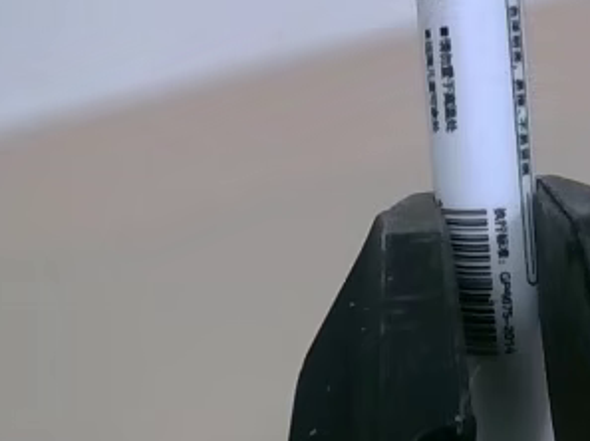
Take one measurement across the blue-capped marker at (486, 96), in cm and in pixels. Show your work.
Real size ≈ 1.2 cm
Endpoints: (428, 101), (527, 93)
Apparent size = √((527 - 428)² + (101 - 93)²) = 99 px
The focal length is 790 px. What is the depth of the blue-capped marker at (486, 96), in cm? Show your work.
Depth = focal length · real size / apparent size = 790 · 1.2 / 99 = 9.6 cm
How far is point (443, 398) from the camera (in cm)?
6.2
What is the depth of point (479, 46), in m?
0.091
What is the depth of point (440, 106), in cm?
9.3
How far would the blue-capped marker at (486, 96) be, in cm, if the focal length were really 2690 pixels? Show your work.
Depth = focal length · real size / apparent size = 2690 · 1.2 / 99 = 32.6 cm
